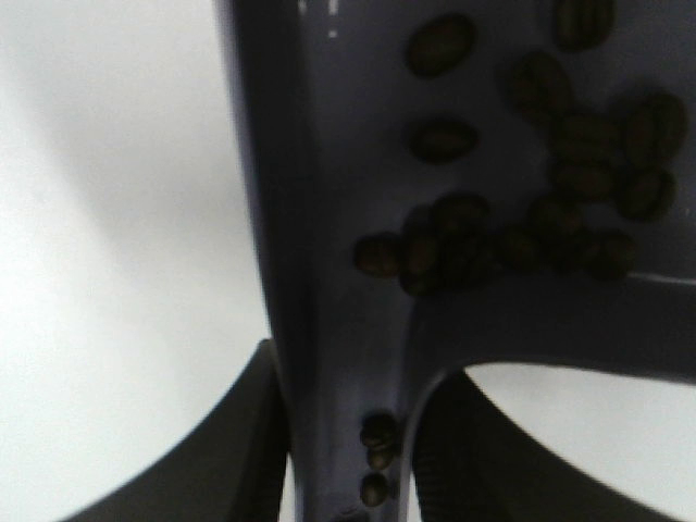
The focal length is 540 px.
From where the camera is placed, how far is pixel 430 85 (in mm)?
101

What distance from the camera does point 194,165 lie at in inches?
5.26

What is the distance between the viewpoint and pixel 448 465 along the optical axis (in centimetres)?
8.2

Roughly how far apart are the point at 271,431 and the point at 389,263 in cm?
4.2

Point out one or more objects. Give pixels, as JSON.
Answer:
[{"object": "coffee beans", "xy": [510, 244]}]

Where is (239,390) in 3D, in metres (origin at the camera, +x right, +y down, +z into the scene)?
(-0.018, 0.027, 0.093)

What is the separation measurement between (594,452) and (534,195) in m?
0.101

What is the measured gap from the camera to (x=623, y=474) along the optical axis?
16.9 centimetres

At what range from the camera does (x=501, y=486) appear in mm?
66

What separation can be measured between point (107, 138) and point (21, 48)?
26 mm

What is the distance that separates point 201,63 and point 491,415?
91mm

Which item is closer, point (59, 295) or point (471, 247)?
point (471, 247)

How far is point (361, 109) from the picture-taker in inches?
4.11

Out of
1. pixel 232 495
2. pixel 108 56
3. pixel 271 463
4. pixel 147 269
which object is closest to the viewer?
pixel 232 495

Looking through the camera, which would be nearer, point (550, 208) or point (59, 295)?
point (550, 208)

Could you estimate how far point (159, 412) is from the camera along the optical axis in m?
0.201

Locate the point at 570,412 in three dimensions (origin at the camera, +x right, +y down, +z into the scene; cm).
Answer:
(6.5, 5.1, 15.8)

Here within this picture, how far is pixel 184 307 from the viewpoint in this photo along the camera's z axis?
165 mm
